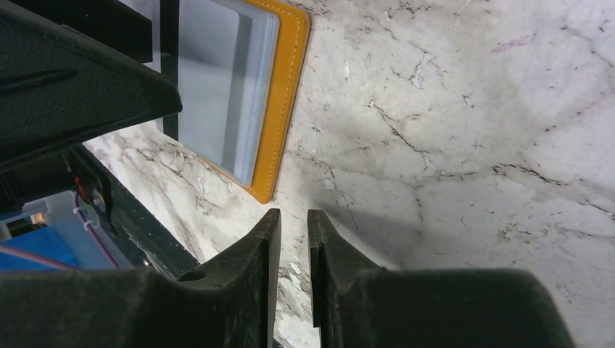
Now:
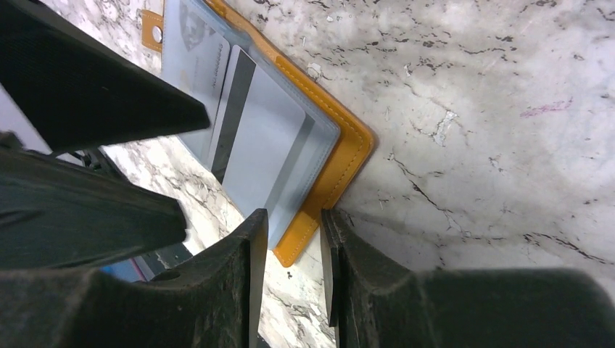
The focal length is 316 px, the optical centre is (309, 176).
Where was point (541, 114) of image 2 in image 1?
[509, 49]
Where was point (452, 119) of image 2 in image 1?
[429, 60]
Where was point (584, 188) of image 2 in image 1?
[545, 117]
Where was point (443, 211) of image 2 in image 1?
[420, 152]
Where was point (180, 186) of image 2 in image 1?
[154, 157]
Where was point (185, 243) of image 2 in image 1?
[158, 217]
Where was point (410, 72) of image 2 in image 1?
[391, 17]
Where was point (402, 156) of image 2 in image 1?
[381, 102]
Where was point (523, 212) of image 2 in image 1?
[492, 145]
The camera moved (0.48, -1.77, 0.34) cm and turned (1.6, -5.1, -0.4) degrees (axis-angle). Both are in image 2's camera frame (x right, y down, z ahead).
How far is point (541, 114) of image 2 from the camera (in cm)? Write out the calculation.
Same point in image 1: (509, 49)
Lens distortion: small
With the camera's turn undone = (509, 49) rotated by (-1.6, 5.1, 0.4) degrees = (549, 53)
Disparity in y = 53 − 114 = -61 px
Pixels from centre = 53 − 176 = -123 px
Depth = (focal length × move down − pixels from centre × move ahead) ÷ disparity = (316 × (-1.77) − (-123) × 0.34) ÷ (-61) = (-559.32 − (-41.82)) ÷ (-61) = -517.5 ÷ (-61) = 8.5 cm
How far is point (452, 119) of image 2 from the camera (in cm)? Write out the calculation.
Same point in image 1: (429, 60)
Lens distortion: small
With the camera's turn undone = (429, 60) rotated by (-1.6, 5.1, 0.4) degrees = (462, 67)
Disparity in y = 67 − 119 = -52 px
Pixels from centre = 67 − 176 = -109 px
Depth = (focal length × move down − pixels from centre × move ahead) ÷ disparity = (316 × (-1.77) − (-109) × 0.34) ÷ (-52) = (-559.32 − (-37.06)) ÷ (-52) = -522.26 ÷ (-52) = 10.0 cm
